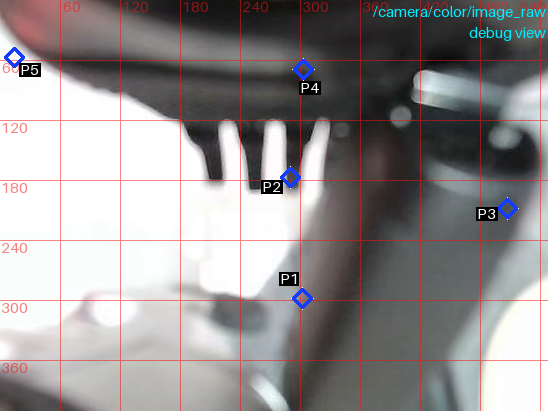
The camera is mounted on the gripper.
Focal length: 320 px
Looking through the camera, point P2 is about 13.0 cm away.
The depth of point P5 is 54.4 cm.
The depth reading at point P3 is 4.3 cm.
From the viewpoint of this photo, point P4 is 5.4 cm away.
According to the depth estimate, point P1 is 6.7 cm from the camera.
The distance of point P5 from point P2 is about 64.8 cm.
